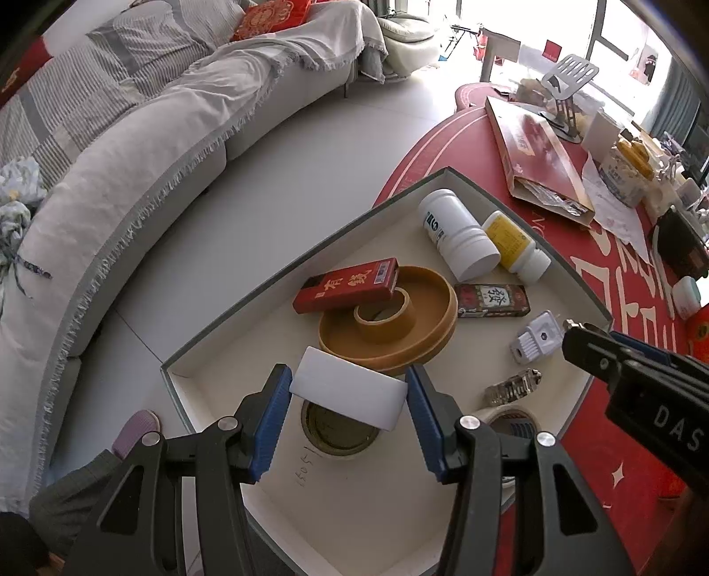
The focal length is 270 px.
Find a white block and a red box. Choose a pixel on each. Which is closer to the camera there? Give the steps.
White block: at (348, 395), depth ~ 10.7 cm
Red box: at (346, 286), depth ~ 16.6 cm
Depths: 10.7 < 16.6
Closer: white block
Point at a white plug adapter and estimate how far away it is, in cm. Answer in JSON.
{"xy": [534, 336], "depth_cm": 16.0}
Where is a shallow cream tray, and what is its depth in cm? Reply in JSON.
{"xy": [406, 472], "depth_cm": 14.4}
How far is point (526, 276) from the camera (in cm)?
17.9
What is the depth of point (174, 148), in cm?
49.6
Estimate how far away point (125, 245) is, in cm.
48.8
